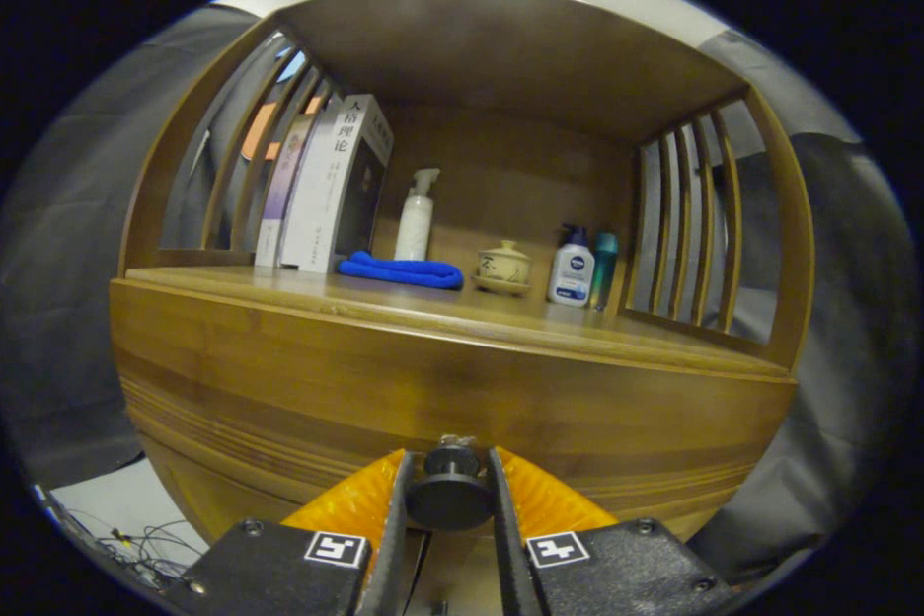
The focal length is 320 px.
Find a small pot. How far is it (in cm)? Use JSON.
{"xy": [500, 263], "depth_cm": 39.3}
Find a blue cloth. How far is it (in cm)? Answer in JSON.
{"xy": [439, 275], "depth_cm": 33.6}
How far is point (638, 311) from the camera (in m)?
0.413
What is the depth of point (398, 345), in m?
0.129
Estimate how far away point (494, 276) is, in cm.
39.9
